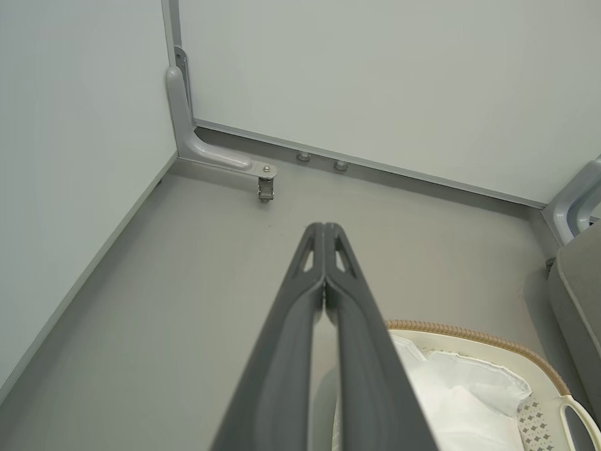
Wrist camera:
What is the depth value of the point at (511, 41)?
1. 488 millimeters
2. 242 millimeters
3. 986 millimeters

1

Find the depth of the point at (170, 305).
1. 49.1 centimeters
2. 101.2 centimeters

1

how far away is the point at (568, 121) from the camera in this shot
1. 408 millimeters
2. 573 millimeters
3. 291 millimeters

2

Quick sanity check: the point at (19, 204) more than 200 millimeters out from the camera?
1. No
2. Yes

2

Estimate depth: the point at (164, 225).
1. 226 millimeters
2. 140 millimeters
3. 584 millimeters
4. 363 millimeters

3

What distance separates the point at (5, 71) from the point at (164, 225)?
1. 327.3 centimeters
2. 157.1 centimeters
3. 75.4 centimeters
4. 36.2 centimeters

4

